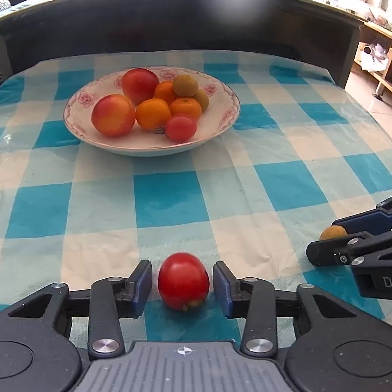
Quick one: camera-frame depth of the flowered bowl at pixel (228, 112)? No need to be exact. roughly 26 cm
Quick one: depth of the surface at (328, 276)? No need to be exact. roughly 17 cm
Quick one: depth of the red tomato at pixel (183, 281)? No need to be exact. roughly 13 cm
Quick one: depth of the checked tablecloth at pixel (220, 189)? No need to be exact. roughly 22 cm
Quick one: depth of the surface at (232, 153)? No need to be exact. roughly 26 cm
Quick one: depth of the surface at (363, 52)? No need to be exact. roughly 113 cm
